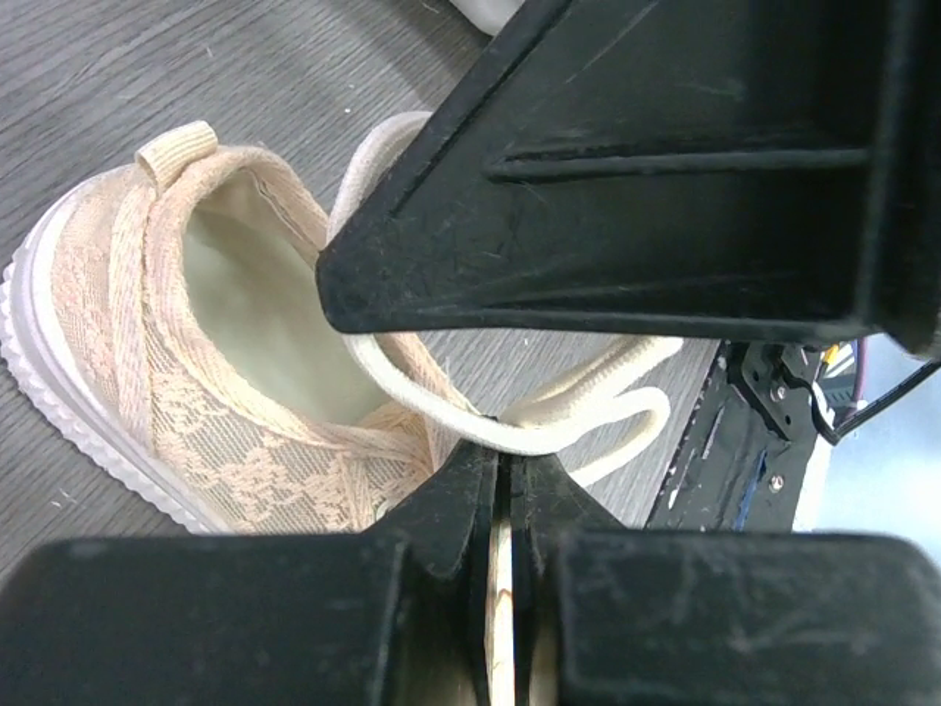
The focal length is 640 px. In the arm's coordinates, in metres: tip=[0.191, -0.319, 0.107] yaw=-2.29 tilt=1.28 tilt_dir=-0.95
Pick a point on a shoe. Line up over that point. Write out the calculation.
Shoe: at (181, 364)
Going straight down, the gripper lands at: (502, 433)
Gap right in the picture ~ -0.067 m
Gap up in the picture ~ 0.008 m
Picture right, in the arm's axes = (cos(yaw), sin(yaw)) = (cos(-2.29), sin(-2.29)) = (-0.659, -0.752)
Picture up, in the arm's axes = (-sin(yaw), cos(yaw)) = (0.752, -0.659)
Move = gap right * picture right + gap up * picture up = -0.067 * (-0.659, -0.752) + 0.008 * (0.752, -0.659) = (0.050, 0.045) m
Goal = tip + move = (0.191, -0.319) + (0.050, 0.045) = (0.241, -0.274) m
Distance to move = sqrt(0.050**2 + 0.045**2) = 0.067 m
Lined up to begin with (within 0.02 m)? 0.067 >= 0.02, so no
